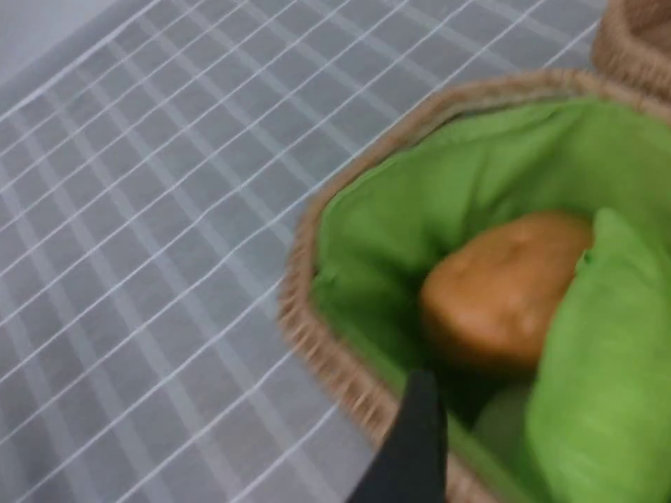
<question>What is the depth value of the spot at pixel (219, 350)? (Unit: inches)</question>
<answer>17.7 in or so.</answer>
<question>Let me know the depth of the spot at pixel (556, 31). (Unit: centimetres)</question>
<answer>Estimated at 49.1 cm.</answer>
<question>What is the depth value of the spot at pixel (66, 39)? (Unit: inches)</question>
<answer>26.3 in or so.</answer>
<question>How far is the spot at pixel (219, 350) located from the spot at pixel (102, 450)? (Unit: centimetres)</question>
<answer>Just about 10.0 cm.</answer>
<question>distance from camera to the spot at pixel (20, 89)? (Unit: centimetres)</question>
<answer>Roughly 66.9 cm.</answer>
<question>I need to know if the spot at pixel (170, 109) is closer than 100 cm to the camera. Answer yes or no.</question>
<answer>yes</answer>
